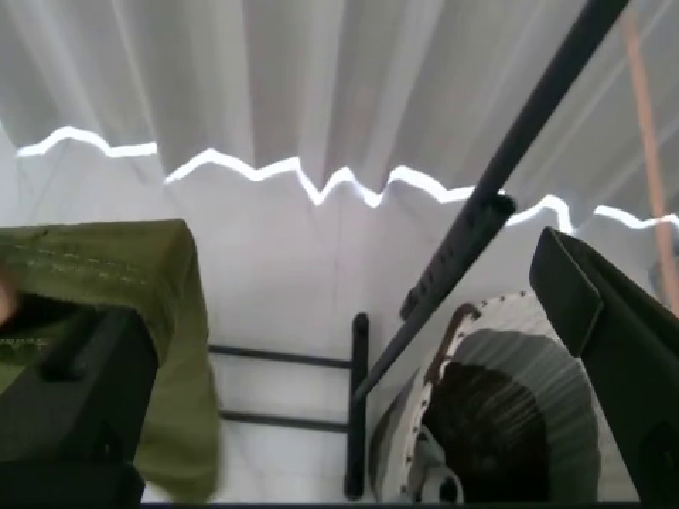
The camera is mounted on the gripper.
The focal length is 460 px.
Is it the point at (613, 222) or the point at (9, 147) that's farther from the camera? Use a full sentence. Between the point at (613, 222) and the point at (9, 147), the object deeper in the scene is the point at (613, 222).
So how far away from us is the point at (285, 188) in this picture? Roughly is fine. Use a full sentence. The distance from the camera to the point at (285, 188) comes out to 1.3 m.
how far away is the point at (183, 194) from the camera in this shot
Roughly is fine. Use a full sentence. By my estimate, the point at (183, 194) is 1.3 m from the camera.
